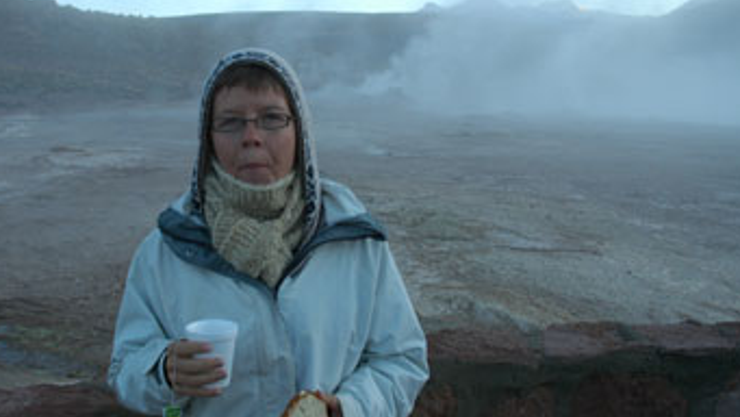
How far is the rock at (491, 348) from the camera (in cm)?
199.1
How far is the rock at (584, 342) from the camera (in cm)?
206.6
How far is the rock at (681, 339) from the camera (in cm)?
205.4
